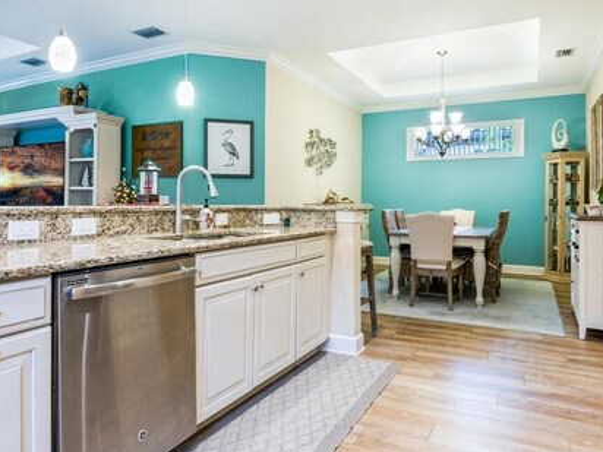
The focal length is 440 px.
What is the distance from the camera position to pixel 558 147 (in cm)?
626

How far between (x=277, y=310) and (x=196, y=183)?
7.78ft

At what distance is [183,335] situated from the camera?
184cm

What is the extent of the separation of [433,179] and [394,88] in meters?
1.61

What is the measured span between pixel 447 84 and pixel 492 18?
9.51 feet

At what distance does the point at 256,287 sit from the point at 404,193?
5517 millimetres

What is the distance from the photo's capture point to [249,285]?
2311 millimetres

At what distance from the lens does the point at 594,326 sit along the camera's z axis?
3624mm

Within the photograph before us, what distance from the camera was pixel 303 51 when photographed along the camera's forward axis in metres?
4.82

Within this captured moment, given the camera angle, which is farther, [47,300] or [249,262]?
[249,262]

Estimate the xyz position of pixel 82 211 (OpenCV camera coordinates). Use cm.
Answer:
(-112, -8, 219)

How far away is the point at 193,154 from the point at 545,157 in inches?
190

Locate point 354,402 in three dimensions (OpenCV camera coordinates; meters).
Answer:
(0.28, 0.96, 2.46)

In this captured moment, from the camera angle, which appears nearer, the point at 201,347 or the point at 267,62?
the point at 201,347

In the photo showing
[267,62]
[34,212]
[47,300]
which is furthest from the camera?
[267,62]

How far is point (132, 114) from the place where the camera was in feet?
16.0

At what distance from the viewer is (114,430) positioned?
1.55 metres

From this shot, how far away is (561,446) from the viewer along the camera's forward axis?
209 centimetres

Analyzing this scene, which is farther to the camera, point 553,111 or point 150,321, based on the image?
point 553,111

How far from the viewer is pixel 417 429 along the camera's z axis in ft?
7.24

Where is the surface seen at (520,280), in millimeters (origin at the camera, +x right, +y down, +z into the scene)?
(3031, 745, 6354)

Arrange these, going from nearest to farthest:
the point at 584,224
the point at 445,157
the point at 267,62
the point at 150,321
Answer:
the point at 150,321, the point at 584,224, the point at 267,62, the point at 445,157

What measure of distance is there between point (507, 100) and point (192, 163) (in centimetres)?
497
